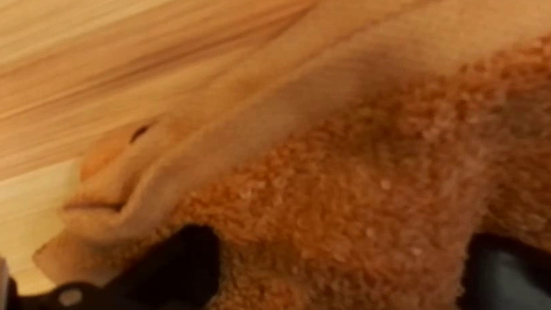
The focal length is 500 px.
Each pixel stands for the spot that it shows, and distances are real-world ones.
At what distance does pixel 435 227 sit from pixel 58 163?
3.98 inches

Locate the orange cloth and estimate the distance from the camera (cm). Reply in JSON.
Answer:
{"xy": [387, 171], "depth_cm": 12.2}

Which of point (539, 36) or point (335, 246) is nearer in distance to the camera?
point (539, 36)

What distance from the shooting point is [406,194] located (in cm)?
12.3

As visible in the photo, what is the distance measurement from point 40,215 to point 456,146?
0.374 feet

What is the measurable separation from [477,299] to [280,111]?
68 millimetres

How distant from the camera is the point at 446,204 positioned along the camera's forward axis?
0.12 meters

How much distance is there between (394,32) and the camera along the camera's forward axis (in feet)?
0.36

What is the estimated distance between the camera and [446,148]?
11.8 cm

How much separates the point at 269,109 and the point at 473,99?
46 millimetres

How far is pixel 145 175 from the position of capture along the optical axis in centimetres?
12.6

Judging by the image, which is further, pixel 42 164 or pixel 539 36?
pixel 42 164

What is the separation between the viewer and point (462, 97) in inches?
4.48

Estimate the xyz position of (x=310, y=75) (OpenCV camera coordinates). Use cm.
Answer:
(0.8, -1.8, 11.6)

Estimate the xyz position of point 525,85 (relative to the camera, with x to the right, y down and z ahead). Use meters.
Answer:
(0.054, -0.015, 0.111)

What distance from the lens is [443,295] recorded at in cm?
13.3

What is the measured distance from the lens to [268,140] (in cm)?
12.4
